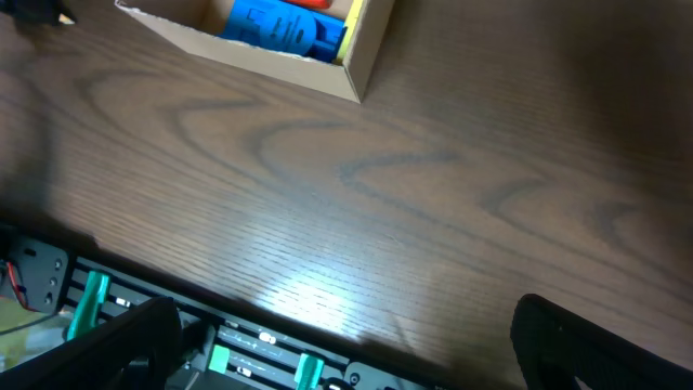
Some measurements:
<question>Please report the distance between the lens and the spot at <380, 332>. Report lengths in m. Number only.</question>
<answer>0.336</answer>
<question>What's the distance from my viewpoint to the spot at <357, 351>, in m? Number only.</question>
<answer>0.338</answer>
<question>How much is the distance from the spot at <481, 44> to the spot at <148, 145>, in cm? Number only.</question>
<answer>34.8</answer>
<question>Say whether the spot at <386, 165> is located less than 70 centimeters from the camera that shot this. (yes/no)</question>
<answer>yes</answer>
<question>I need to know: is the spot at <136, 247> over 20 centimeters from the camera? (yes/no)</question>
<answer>yes</answer>
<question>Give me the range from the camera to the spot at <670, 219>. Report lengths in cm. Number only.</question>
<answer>30.1</answer>
